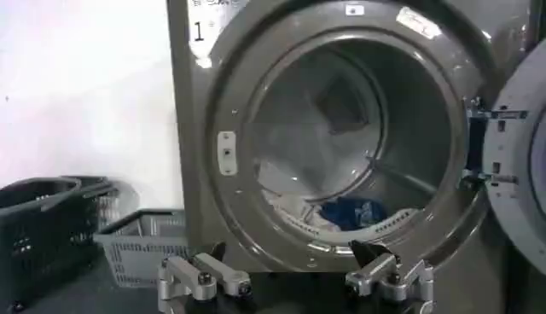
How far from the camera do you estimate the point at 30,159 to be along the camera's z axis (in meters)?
0.096

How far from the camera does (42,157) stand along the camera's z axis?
0.096 m

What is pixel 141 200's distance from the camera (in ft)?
0.329

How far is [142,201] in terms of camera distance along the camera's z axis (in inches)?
3.95

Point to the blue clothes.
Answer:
(347, 213)

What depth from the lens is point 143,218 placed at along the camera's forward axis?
95mm

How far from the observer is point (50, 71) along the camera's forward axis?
92 mm

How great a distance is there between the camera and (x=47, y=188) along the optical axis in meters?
0.087
